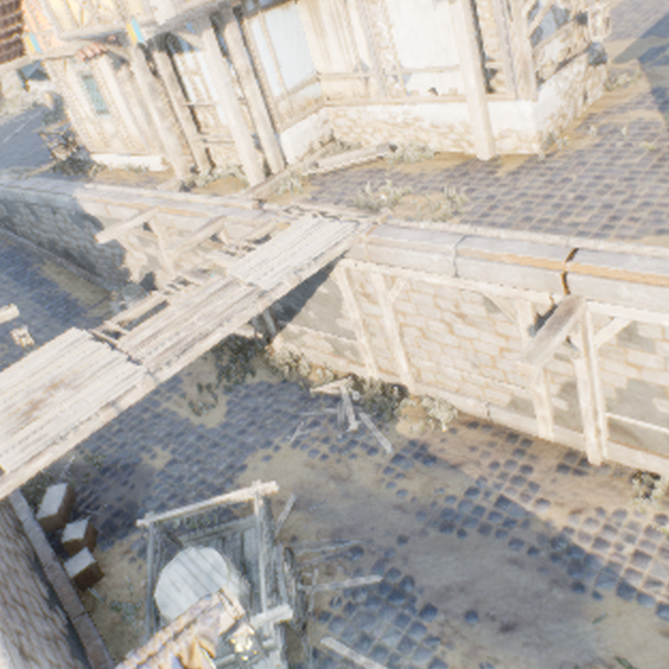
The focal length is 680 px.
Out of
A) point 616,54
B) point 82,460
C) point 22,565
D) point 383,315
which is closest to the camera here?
point 22,565

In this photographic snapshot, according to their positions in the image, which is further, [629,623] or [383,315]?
[383,315]

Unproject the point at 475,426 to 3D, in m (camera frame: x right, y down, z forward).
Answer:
(2.43, 1.51, 11.93)

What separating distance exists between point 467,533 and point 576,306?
3721 millimetres

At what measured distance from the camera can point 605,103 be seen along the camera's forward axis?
13.4 meters

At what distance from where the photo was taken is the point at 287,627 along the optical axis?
390 inches

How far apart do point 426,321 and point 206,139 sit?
26.4 ft

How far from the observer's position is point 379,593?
9.92m

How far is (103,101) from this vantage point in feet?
59.5

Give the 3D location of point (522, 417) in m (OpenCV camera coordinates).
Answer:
(3.08, 1.30, 11.31)

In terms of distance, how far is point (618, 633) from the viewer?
28.1 feet

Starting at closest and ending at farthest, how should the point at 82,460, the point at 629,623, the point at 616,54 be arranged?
the point at 629,623 → the point at 82,460 → the point at 616,54

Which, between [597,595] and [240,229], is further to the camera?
[240,229]

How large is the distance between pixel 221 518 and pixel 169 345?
11.7ft

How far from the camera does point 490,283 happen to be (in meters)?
9.94

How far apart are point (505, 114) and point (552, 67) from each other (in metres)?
1.51

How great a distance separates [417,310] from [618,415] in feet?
11.5

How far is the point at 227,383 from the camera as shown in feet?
49.4

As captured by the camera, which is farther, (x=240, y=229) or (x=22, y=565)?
(x=240, y=229)

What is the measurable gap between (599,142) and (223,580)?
31.1 ft

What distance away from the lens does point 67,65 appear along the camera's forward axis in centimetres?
1826

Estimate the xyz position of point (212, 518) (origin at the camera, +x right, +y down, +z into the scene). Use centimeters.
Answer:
(-204, 302, 1197)

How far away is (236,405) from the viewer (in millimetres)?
14338
